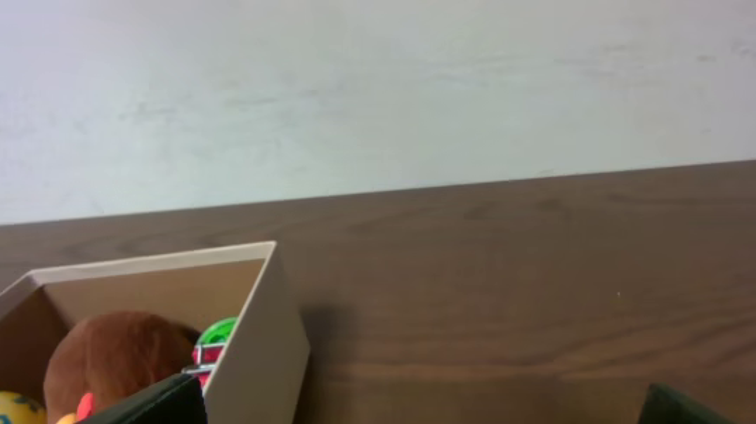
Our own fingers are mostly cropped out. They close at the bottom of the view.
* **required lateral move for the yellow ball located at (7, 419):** left
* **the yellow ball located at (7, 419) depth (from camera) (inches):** 9
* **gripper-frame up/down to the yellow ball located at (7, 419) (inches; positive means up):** -4
